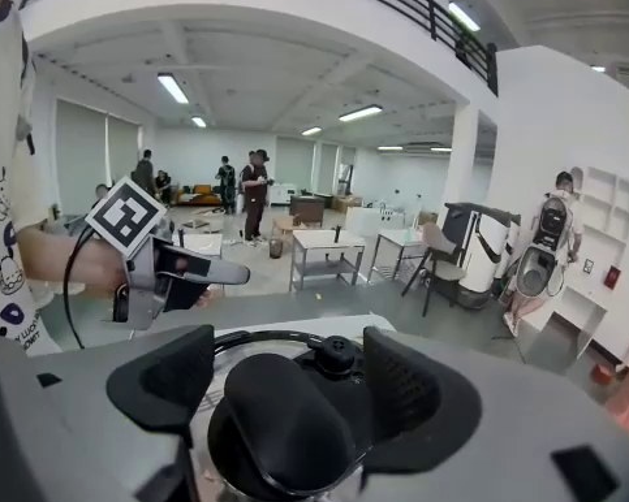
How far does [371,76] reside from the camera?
2.169 meters

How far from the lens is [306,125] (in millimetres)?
5002

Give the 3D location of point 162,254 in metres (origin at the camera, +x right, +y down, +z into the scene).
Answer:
(-0.176, 0.007, 0.190)

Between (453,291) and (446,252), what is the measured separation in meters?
0.448

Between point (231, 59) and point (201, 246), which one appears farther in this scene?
point (231, 59)

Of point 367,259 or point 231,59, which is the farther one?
point 367,259

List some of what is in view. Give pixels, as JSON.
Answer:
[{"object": "lid handle", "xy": [284, 424]}]

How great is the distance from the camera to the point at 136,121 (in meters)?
3.086

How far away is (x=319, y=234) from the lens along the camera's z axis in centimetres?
214.8

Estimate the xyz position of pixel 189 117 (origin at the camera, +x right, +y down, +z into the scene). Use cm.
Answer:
(-347.3, -376.4, 413.6)

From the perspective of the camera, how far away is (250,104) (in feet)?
11.462

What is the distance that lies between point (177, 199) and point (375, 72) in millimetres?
5818

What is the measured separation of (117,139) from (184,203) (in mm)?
2556

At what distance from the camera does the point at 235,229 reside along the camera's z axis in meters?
4.006

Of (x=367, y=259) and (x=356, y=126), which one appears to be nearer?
(x=367, y=259)

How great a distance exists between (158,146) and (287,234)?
5.230 meters

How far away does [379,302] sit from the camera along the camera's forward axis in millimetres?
1956

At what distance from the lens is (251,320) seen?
150.6cm
